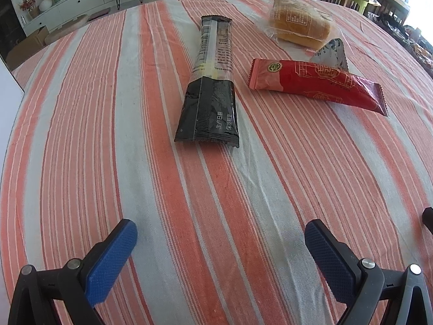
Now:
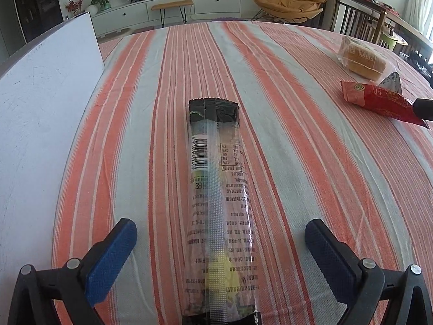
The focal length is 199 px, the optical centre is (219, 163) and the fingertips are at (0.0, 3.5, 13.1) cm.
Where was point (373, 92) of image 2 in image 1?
[295, 71]
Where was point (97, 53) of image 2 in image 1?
[10, 86]
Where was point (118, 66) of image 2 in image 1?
[34, 89]
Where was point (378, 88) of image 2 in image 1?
[304, 65]
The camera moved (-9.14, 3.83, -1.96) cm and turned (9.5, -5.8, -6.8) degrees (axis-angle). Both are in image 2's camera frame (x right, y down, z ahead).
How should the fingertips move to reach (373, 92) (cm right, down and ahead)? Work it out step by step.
In image 1: (295, 71)
Lens distortion: too large to triangulate
Depth ≈ 16.4 cm
Right of the camera ≈ 17.5 cm
Down from the camera ≈ -8.0 cm
Offset = (right, down, depth) - fingertips = (17.5, -8.0, 16.4) - (0.0, 3.5, 13.1) = (17.5, -11.5, 3.3) cm
Between the fingers? no
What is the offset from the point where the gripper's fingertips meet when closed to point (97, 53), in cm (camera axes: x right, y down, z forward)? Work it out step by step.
In image 1: (10, 86)
Lens distortion: too large to triangulate
Depth ≈ 21.0 cm
Right of the camera ≈ -17.3 cm
Down from the camera ≈ -15.6 cm
Offset = (right, down, depth) - fingertips = (-17.3, -15.6, 21.0) - (0.0, 3.5, 13.1) = (-17.3, -19.1, 7.9) cm
Between the fingers? no
